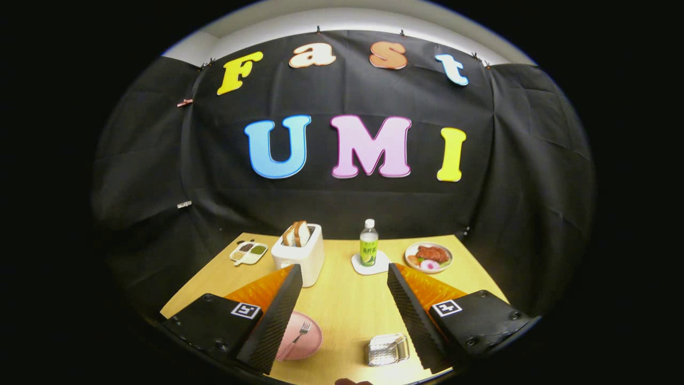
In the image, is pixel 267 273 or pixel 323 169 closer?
pixel 267 273

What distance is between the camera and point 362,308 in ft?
1.303

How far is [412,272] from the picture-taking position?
123mm

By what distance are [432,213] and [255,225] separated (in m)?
0.925

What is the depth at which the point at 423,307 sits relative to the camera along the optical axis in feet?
0.248

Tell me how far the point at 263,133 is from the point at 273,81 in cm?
31.1

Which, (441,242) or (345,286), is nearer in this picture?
(345,286)

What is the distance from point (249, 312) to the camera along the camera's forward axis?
0.202 ft

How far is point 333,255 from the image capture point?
70.9cm

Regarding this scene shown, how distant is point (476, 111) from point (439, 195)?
1.883 feet

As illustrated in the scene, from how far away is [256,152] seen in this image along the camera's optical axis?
706 mm

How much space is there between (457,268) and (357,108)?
0.835 metres

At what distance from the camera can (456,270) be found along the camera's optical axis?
0.508 metres

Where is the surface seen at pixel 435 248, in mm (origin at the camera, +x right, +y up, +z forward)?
(362, -229, 618)

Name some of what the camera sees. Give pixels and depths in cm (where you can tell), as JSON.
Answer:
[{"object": "white toaster", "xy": [299, 253], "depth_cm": 45.6}, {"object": "wire cutlery holder", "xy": [388, 350]}, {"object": "pink plate", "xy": [309, 341]}, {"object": "small sauce dish", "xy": [248, 252], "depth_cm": 66.0}, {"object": "green-labelled bottle", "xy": [368, 243], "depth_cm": 54.5}]

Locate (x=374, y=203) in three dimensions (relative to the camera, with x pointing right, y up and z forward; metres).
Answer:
(0.127, -0.023, 0.785)

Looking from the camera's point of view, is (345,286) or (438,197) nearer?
(345,286)

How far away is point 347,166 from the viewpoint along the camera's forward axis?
725 mm
